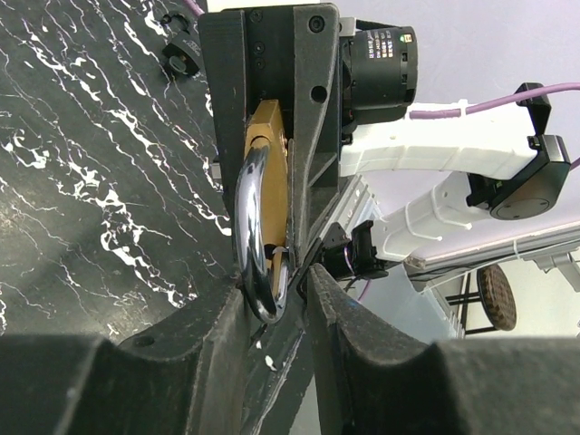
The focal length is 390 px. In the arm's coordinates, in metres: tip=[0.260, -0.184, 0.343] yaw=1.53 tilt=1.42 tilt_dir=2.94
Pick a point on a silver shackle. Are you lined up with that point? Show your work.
Silver shackle: pixel (250, 217)
Going straight down, the gripper lands at: (17, 354)
Offset right in the image ≈ -0.031 m (as if seen from straight overhead; perspective puts the point's pixel right of the landing spot)
Offset up in the image ≈ 0.004 m
Image right, in the arm's axes = (cos(yaw), sin(yaw)) = (cos(1.53), sin(1.53)) = (0.041, 0.999)
Image up, in the arm's axes = (-sin(yaw), cos(yaw)) = (-0.999, 0.041)
Move = offset right × image right + offset up × image up = -0.031 × (0.041, 0.999) + 0.004 × (-0.999, 0.041) = (-0.005, -0.031) m
New position = tip + move = (0.260, -0.184) + (-0.005, -0.031) = (0.255, -0.215) m
Distance to move = √((-0.005)² + (-0.031)²) = 0.031 m
Lined up (within 0.02 m)? 0.031 ≥ 0.02, so no
